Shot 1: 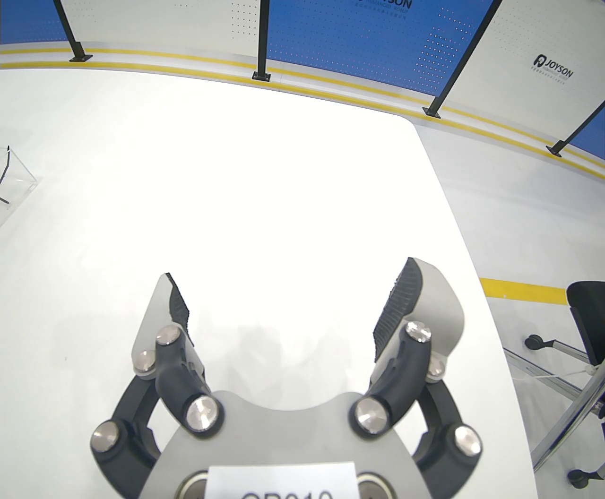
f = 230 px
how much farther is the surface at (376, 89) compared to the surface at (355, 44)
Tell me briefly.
Roughly 261 mm farther from the camera.
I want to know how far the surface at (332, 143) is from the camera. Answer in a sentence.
The camera is 342 mm from the surface at (332, 143).
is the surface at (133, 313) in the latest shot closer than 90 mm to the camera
No
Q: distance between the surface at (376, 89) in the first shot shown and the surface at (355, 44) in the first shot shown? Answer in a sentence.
I'd say 388 mm.
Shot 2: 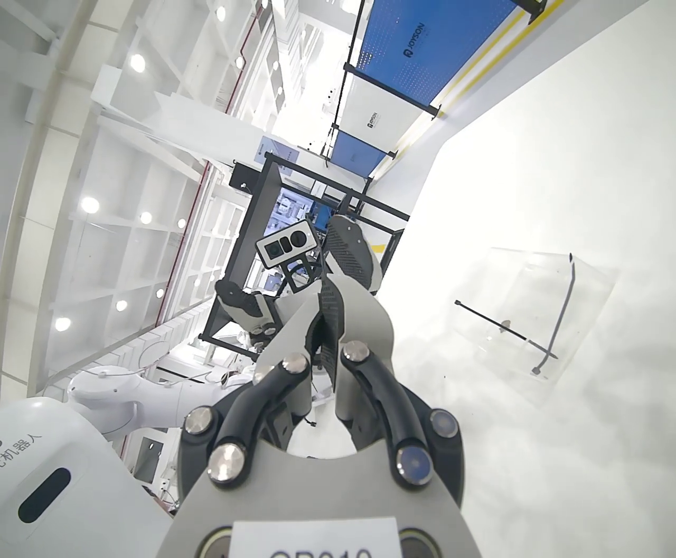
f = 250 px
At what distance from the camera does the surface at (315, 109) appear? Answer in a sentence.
It's about 4962 mm away.
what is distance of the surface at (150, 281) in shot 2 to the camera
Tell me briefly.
Close to 4306 mm.
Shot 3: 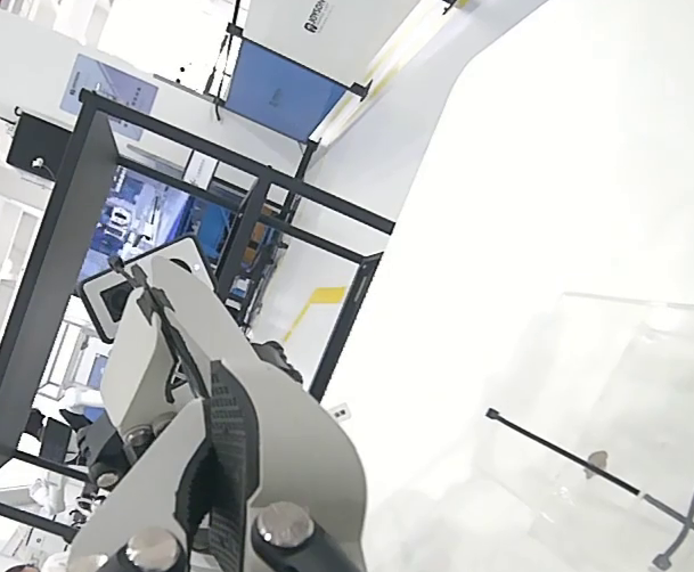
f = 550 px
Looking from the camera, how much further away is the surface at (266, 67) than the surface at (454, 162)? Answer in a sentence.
The surface at (266, 67) is farther by 2380 mm.
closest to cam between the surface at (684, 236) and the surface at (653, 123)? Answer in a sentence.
The surface at (684, 236) is in front.
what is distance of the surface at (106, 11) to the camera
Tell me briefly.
About 5118 mm.
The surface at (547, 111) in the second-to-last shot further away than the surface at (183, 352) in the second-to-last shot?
No
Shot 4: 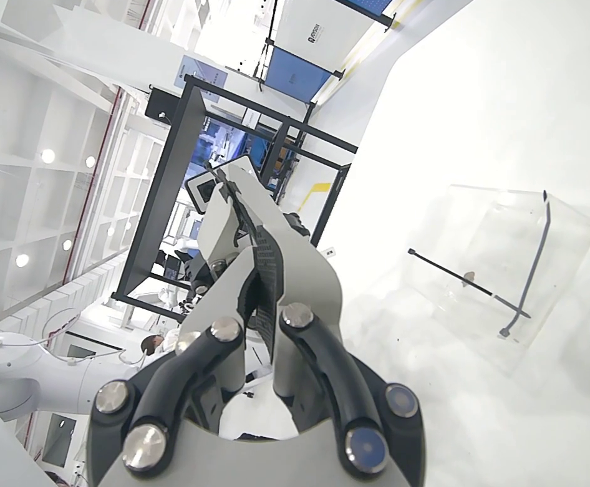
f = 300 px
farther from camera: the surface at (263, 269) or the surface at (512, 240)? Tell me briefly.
the surface at (512, 240)
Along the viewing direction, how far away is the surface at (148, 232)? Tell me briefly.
Maybe 962 mm.
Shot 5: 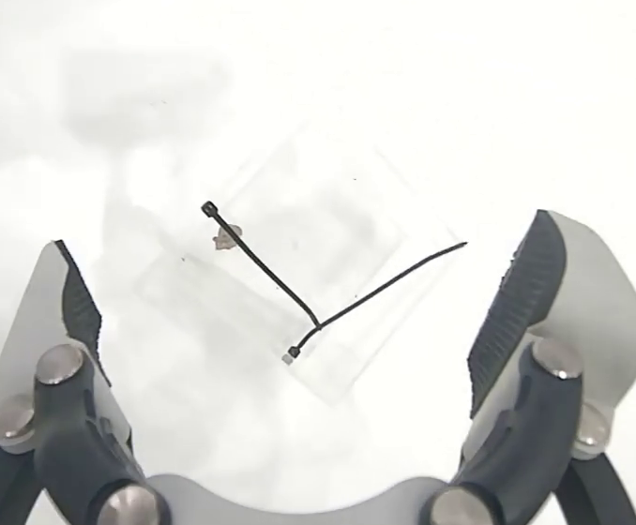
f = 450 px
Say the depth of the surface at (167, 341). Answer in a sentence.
The depth is 211 mm.
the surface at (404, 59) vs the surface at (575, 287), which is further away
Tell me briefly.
Probably the surface at (404, 59).
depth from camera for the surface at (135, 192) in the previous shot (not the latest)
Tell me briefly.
Maybe 5321 mm.
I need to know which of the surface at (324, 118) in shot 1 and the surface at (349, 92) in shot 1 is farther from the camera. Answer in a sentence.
The surface at (349, 92) in shot 1 sits farther back.
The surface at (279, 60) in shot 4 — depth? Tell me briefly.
2672 mm.
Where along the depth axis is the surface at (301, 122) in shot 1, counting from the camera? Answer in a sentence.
The surface at (301, 122) in shot 1 sits about 359 mm away.
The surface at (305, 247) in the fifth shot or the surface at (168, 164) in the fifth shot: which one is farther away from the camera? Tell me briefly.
Farther: the surface at (305, 247) in the fifth shot
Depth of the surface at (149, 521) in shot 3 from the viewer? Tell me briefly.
Close to 87 mm.
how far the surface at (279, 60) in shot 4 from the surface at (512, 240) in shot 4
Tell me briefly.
Around 2953 mm.
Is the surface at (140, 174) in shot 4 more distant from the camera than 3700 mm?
Yes
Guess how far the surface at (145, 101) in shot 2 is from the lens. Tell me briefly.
Roughly 2660 mm from the viewpoint.
